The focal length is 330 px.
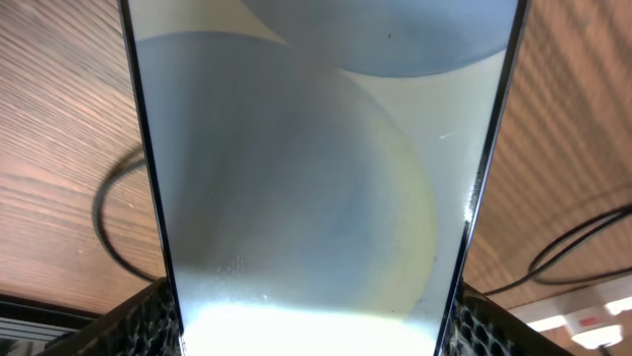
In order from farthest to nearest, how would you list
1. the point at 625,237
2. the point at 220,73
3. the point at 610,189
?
the point at 625,237 > the point at 610,189 > the point at 220,73

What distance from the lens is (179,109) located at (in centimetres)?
6.7

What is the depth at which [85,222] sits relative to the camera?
234mm

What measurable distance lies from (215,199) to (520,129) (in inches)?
7.58

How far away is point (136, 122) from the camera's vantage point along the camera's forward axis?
0.17 meters

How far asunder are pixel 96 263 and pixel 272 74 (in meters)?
0.30

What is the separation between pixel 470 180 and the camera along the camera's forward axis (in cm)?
7.1

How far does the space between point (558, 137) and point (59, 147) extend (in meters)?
0.29

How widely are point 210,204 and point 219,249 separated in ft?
0.04

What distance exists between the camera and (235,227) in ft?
0.25

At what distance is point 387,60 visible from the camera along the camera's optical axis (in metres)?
0.06

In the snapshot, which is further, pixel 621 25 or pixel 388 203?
pixel 621 25

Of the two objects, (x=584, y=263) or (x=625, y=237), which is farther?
(x=584, y=263)

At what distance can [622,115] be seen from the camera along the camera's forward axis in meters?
0.19

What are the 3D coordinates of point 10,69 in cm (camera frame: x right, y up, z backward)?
(-13.6, 4.8, -14.6)

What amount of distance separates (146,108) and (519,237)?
0.33 metres

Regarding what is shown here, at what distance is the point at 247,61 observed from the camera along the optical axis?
63mm

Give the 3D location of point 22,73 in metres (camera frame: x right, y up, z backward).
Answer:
(-0.132, 0.047, -0.148)

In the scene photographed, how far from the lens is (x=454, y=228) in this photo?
2.96 inches

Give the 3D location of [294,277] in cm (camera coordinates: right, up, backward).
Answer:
(-0.5, -2.4, -8.0)

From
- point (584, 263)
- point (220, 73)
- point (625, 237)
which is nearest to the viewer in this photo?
point (220, 73)

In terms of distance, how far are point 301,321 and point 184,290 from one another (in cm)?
3.1

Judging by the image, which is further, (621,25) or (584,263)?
(584,263)
